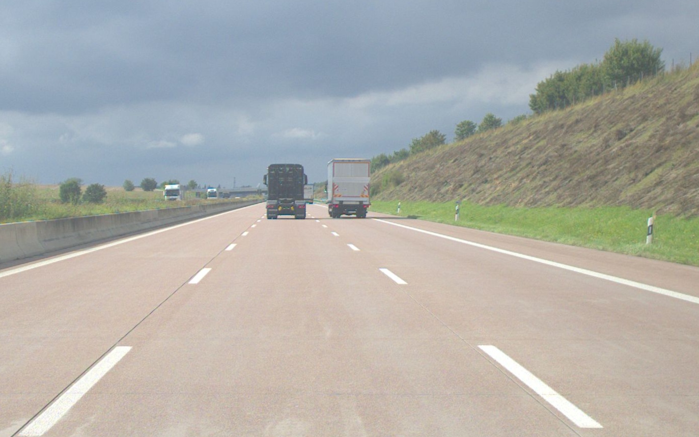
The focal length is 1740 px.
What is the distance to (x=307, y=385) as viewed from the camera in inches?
541

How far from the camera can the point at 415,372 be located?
48.6 feet

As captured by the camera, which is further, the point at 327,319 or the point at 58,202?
the point at 58,202

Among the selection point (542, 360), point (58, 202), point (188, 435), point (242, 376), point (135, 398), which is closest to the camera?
point (188, 435)

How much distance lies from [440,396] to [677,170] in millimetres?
63751

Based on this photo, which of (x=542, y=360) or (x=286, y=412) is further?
(x=542, y=360)

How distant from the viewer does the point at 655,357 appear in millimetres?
16416

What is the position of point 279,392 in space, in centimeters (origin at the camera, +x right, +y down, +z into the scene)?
(-53, 131, 1321)

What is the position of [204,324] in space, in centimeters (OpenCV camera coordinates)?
(-163, 119, 1961)

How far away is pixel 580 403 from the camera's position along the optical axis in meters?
12.7

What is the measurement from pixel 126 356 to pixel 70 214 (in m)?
32.8

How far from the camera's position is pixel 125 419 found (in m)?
11.6

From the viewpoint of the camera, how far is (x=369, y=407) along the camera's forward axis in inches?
487

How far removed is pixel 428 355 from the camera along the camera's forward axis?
16.4 m

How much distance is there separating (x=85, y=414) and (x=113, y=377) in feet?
7.41

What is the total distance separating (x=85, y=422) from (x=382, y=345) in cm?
612

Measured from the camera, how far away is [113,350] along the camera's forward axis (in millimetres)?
16585

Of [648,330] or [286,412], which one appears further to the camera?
[648,330]

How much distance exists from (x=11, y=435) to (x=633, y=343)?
8647 millimetres

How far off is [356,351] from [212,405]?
425 centimetres

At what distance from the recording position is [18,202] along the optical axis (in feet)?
153

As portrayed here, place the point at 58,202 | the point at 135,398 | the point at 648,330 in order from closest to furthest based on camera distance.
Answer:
1. the point at 135,398
2. the point at 648,330
3. the point at 58,202

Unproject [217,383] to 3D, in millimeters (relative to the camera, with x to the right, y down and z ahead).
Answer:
(-1049, 1303, 13859)
